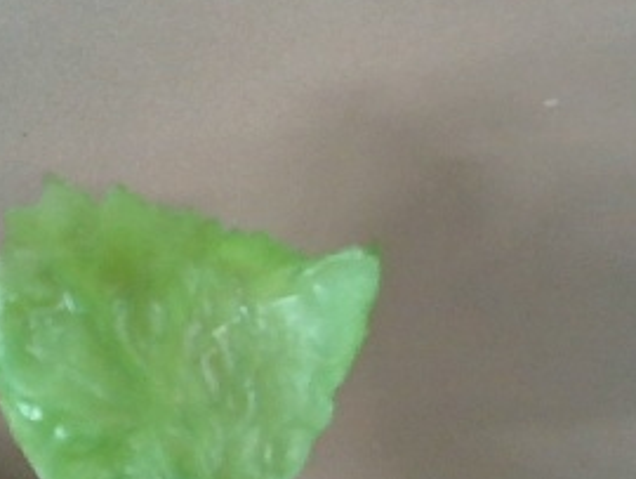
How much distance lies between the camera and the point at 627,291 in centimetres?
20.3

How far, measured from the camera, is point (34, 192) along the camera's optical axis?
0.667 feet

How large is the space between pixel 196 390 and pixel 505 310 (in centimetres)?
9.5

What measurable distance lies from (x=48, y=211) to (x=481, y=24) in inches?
3.61

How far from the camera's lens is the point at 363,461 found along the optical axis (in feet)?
0.746

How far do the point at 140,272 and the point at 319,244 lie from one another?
7.1 cm

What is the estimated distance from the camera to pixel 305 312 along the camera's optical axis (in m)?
0.140

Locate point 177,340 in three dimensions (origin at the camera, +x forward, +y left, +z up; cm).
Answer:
(13.5, 2.1, -1.5)

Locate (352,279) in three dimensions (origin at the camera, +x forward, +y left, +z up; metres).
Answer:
(0.143, -0.005, -0.006)

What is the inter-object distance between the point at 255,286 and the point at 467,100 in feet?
0.233

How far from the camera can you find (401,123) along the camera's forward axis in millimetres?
191

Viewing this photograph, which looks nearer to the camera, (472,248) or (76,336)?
(76,336)

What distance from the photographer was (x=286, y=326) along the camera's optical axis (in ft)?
0.456

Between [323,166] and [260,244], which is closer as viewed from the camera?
[260,244]

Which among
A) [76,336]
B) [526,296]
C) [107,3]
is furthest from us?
[526,296]

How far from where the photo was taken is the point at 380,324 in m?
0.210

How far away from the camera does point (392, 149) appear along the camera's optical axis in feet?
0.634

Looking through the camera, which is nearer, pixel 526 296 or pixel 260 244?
pixel 260 244

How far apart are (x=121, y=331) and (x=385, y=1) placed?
87mm

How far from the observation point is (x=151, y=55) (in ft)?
0.618

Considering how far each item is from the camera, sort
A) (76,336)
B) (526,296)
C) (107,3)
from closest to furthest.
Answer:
1. (76,336)
2. (107,3)
3. (526,296)

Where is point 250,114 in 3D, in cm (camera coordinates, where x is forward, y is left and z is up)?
(19.2, 1.4, 2.6)
